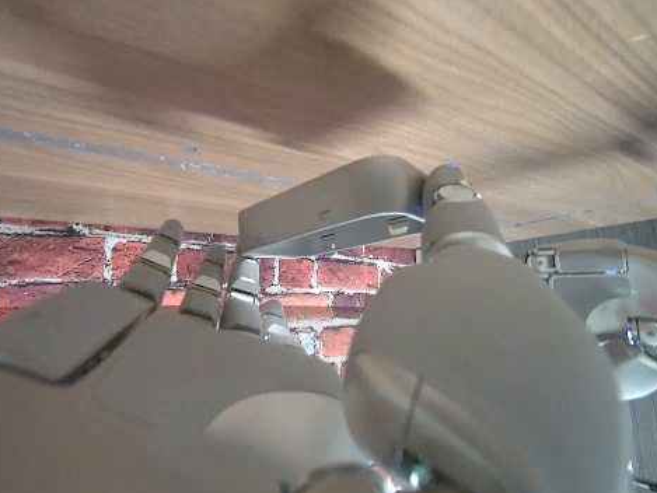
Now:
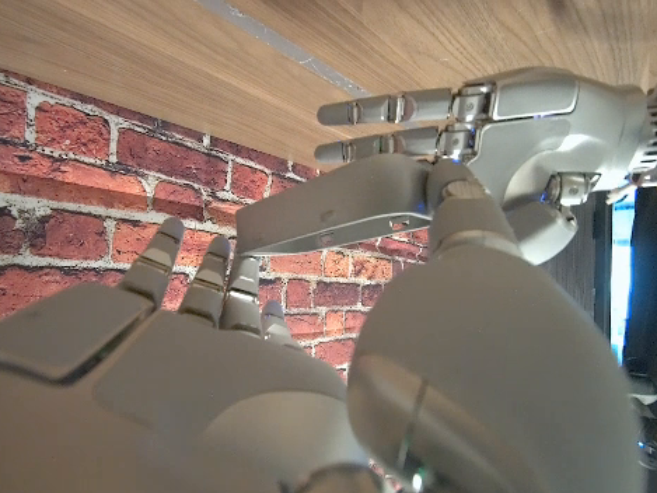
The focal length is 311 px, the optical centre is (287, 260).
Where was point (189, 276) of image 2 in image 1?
hidden
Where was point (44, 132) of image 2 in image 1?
[118, 268]
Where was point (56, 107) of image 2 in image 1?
[128, 244]
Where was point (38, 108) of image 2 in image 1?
[114, 249]
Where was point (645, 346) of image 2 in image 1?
out of view
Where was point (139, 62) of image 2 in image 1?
[192, 209]
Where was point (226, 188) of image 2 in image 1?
[274, 282]
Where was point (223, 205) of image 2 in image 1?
[272, 299]
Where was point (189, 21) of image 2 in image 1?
[232, 186]
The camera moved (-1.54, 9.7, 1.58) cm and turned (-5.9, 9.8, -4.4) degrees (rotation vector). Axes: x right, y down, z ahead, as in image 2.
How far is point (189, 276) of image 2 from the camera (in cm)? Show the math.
Match in image 1: hidden, so can't triangulate
Depth by eye ≈ 52.7 cm
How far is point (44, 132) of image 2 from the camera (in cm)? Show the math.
Match in image 1: (118, 268)
Lens distortion: small, but non-square pixels can throw off triangulation
Depth by eye ≈ 40.6 cm
